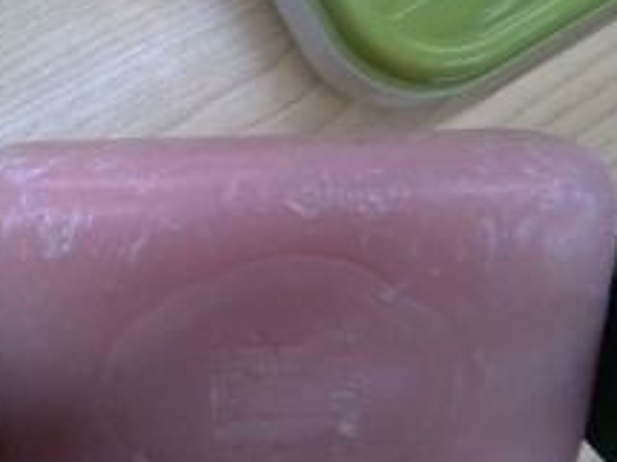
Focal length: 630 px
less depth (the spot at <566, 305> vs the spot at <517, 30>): The spot at <566, 305>
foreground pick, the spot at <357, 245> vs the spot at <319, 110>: The spot at <357, 245>
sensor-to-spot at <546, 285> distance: 76 mm
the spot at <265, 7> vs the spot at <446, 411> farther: The spot at <265, 7>
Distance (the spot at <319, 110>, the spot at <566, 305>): 85 mm
